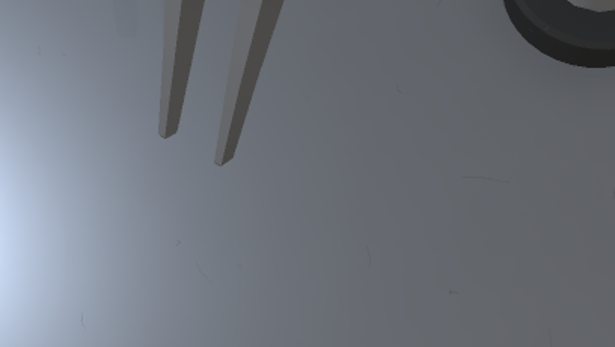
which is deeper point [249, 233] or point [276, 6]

Point [249, 233].

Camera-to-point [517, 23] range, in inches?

Approximately 29.3 inches.

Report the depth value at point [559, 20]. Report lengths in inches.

Approximately 28.2 inches.

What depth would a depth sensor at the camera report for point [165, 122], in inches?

Approximately 24.1 inches.

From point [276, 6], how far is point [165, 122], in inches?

Approximately 4.1 inches.

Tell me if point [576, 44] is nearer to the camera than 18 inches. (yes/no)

No.

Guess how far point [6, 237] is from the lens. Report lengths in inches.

Approximately 28.5 inches.

